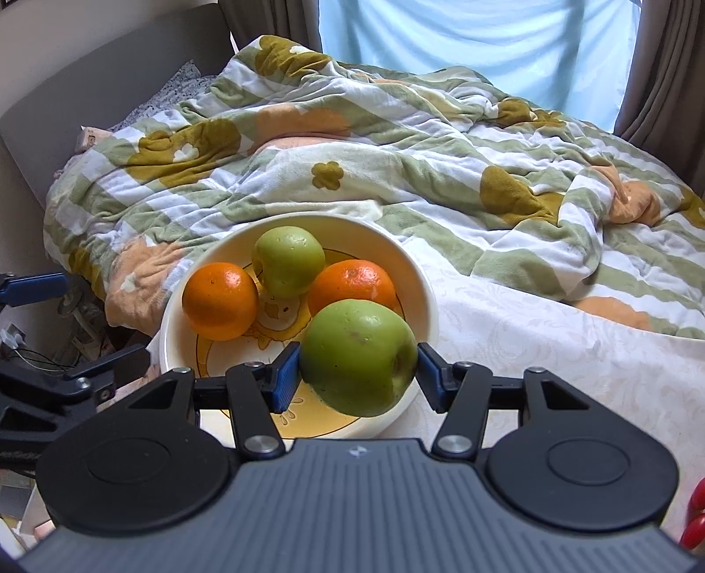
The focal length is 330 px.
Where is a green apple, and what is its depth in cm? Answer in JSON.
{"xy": [358, 349], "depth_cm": 11.0}
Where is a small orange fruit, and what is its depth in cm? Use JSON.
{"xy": [219, 299], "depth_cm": 20.0}
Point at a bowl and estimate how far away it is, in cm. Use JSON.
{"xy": [343, 237], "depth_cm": 26.1}
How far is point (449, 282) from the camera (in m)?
0.265
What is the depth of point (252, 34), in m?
1.083
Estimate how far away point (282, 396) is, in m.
0.096
